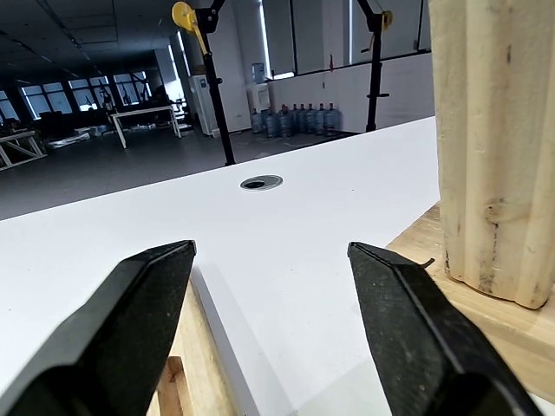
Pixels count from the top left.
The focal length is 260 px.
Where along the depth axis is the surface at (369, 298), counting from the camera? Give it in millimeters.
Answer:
82 mm
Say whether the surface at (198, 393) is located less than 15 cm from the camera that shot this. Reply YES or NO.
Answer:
YES
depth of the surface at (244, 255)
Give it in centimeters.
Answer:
21 cm
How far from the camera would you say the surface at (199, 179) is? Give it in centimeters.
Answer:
41 cm
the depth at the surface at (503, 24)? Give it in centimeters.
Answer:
7 cm
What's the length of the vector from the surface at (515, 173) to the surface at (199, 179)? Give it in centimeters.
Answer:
38 cm
